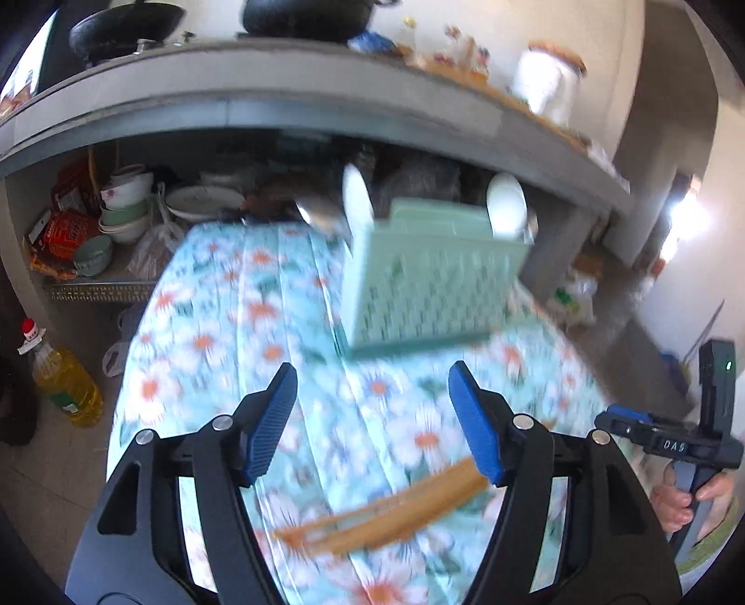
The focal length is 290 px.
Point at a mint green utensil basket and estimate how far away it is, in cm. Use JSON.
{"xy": [428, 276], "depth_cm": 24.2}
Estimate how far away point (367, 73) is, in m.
0.261
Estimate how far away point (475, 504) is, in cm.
17.6
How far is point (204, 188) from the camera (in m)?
0.605
